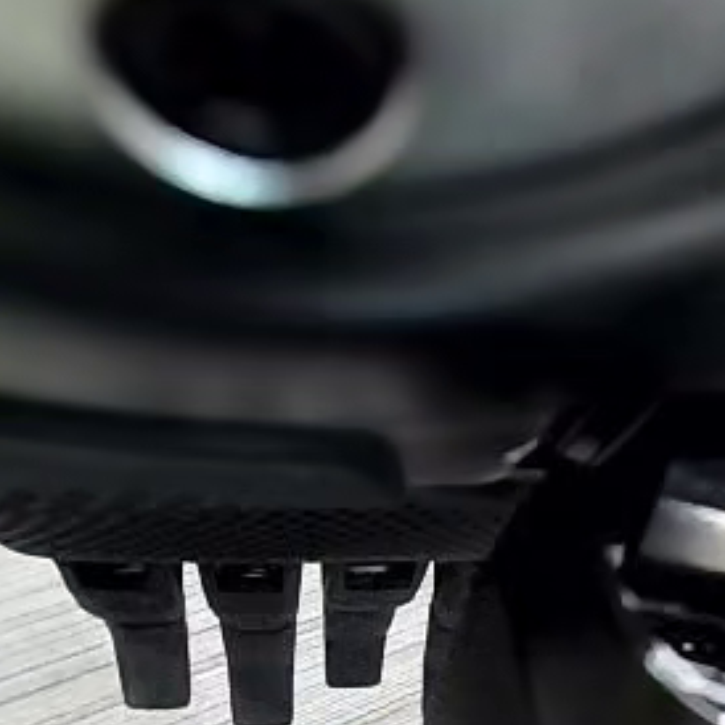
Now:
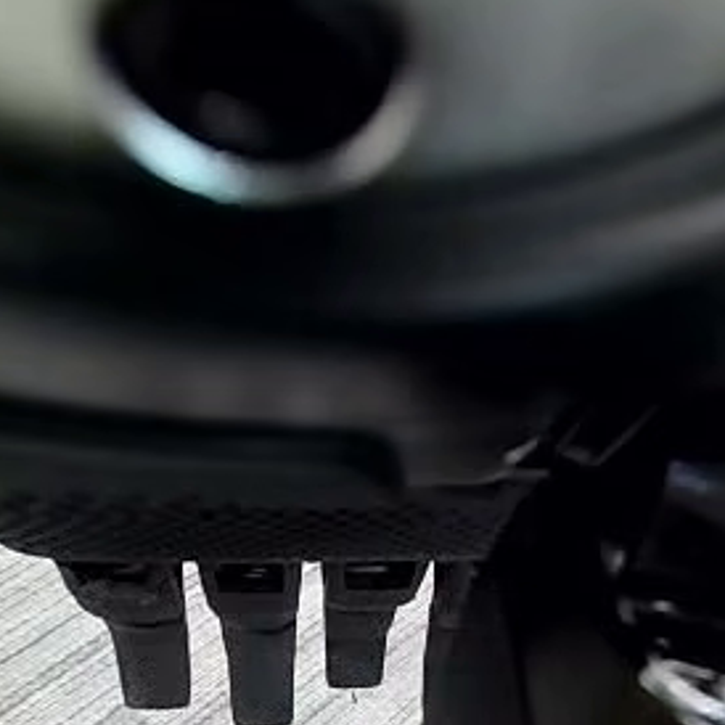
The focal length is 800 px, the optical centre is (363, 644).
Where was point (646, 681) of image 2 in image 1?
moved
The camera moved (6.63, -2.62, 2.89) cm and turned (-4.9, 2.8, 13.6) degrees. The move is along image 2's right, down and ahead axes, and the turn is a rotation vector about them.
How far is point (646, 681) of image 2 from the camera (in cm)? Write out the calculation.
Match in image 1: it moved, so can't triangulate
Depth ≈ 5.7 cm
